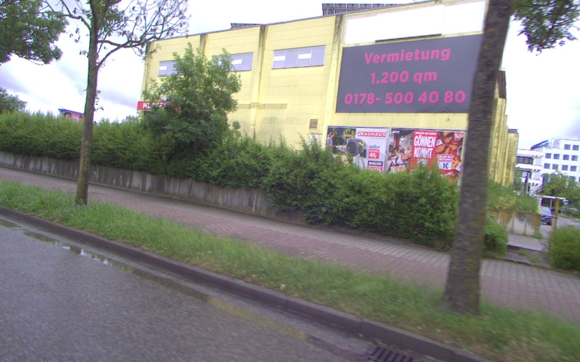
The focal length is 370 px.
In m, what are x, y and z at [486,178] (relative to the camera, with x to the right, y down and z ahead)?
(2.30, -0.02, 4.29)

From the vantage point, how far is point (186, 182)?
15280 millimetres

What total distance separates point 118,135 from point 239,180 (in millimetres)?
7269

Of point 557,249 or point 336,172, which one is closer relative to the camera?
point 557,249

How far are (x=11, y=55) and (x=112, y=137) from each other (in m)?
5.35

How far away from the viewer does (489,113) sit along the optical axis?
4.32 metres

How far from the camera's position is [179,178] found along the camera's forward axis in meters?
15.3

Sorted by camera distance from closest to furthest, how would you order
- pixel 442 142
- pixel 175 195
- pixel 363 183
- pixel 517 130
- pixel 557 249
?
pixel 557 249 → pixel 363 183 → pixel 175 195 → pixel 442 142 → pixel 517 130

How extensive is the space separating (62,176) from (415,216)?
18.9 meters

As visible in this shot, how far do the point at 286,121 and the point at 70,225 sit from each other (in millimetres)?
18554

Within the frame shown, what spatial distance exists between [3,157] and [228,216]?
20.9 metres

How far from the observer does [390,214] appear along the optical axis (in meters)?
10.6

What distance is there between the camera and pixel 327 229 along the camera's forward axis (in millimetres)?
11306

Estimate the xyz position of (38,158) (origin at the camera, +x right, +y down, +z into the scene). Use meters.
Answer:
(-14.75, -1.27, 21.82)

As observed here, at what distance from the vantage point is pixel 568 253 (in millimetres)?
8588

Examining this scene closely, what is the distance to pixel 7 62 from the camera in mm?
16814

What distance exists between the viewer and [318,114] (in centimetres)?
2385

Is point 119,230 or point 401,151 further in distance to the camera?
point 401,151

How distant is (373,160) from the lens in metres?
19.8

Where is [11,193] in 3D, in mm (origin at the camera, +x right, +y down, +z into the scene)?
(-7228, 307, 9631)

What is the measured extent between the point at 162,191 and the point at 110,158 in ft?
12.2

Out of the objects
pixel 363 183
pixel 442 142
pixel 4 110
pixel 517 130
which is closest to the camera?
pixel 363 183

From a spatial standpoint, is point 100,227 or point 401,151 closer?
point 100,227
